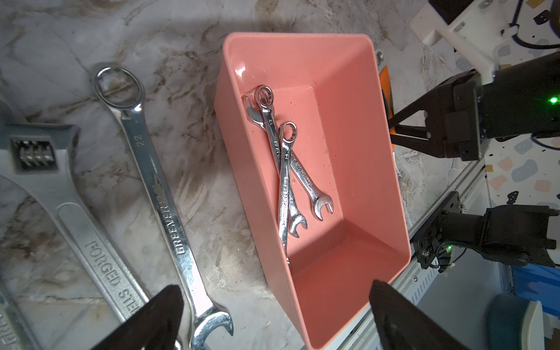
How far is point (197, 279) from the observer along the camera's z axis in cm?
18.8

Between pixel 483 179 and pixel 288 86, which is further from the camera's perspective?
pixel 483 179

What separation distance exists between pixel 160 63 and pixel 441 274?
61.8 centimetres

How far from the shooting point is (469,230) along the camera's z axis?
0.374m

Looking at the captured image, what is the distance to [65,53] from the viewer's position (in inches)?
5.79

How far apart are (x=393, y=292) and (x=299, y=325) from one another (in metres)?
0.102

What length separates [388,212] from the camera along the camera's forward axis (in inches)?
8.96

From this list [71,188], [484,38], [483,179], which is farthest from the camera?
[483,179]

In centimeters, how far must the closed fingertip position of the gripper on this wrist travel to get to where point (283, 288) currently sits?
7.7

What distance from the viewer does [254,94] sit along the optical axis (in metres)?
0.210

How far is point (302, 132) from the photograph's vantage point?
0.820ft

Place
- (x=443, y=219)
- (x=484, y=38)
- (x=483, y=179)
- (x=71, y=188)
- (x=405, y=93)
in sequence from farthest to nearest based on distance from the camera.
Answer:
(x=483, y=179), (x=443, y=219), (x=405, y=93), (x=484, y=38), (x=71, y=188)

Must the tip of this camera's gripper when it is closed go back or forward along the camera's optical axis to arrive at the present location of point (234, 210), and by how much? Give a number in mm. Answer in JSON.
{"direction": "forward", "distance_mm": 115}

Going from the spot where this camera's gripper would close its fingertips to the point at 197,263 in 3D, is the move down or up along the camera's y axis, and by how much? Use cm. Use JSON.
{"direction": "down", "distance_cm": 2.5}

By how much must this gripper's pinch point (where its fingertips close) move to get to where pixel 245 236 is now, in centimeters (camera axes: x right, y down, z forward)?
(-3.5, 0.6, 12.1)

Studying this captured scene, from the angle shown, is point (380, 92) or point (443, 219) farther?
point (443, 219)

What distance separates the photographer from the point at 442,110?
190 millimetres

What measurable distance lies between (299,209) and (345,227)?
0.086 m

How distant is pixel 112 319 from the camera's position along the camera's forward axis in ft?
0.525

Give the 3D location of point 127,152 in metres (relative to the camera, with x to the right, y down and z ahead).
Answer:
(-0.126, -0.023, 0.166)

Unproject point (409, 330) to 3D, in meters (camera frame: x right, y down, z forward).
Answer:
(0.046, 0.048, 0.067)

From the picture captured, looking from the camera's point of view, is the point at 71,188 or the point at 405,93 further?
the point at 405,93

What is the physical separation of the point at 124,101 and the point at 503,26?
0.324 meters

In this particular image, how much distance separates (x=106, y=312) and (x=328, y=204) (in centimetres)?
24.2

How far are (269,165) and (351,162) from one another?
0.106 meters

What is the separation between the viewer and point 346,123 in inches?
9.36

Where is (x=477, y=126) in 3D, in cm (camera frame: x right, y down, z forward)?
(17.5, -4.5, 17.1)
